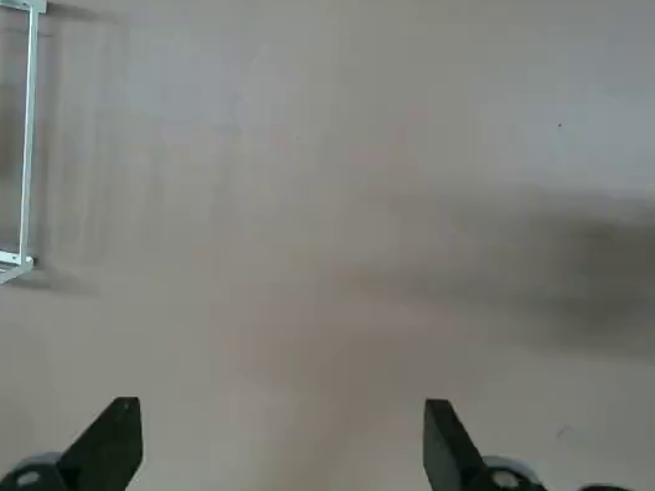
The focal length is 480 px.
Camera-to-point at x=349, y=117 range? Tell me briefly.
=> I'd estimate 556 millimeters.
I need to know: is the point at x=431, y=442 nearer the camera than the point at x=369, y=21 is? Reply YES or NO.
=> YES
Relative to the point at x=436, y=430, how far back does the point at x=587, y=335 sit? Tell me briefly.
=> About 491 millimeters further away.
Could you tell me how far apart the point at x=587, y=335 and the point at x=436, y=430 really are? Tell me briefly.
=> They're about 579 millimeters apart.
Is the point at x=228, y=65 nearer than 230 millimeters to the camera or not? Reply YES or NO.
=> NO
